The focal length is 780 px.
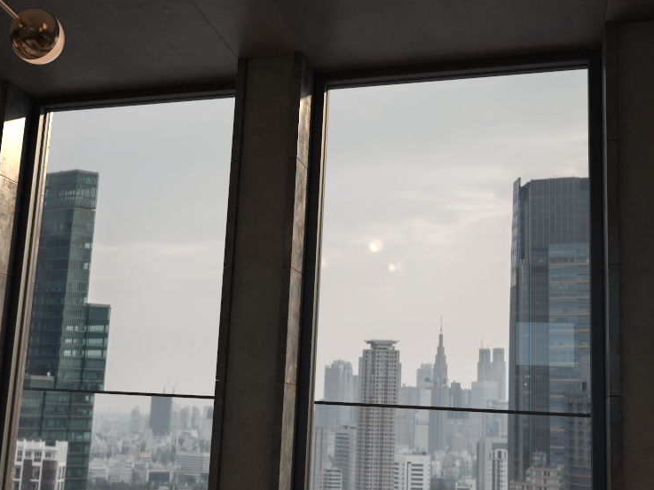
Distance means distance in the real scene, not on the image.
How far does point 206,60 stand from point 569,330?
2459 millimetres

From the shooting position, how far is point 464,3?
3.84 meters

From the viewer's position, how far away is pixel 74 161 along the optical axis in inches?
194

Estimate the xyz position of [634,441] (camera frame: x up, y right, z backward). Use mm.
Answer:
(-873, 1359, -3516)

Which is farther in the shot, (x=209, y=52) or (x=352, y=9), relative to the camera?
(x=209, y=52)

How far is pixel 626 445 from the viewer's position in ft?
11.5

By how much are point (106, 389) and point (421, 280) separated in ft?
6.38

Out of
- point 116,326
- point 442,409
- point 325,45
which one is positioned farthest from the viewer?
point 116,326

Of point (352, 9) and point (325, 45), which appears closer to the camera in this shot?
point (352, 9)

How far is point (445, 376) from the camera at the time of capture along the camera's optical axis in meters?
4.05

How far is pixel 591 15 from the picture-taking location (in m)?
3.91

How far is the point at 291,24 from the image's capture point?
407cm

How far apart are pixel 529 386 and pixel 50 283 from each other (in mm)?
2896

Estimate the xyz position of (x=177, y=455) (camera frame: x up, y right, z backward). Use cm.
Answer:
(-119, -84, -431)

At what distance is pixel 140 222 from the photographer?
4.72 meters

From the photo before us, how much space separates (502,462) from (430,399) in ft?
1.52

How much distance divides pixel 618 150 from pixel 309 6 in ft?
5.35

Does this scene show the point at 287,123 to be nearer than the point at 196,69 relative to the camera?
Yes

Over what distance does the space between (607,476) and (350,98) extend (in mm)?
2407

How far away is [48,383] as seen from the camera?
463 cm

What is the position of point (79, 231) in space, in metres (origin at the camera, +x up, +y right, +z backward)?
(0.09, -1.54, -4.81)

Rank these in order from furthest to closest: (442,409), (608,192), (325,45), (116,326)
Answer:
(116,326) > (325,45) > (442,409) > (608,192)

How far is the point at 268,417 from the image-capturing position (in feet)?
13.0
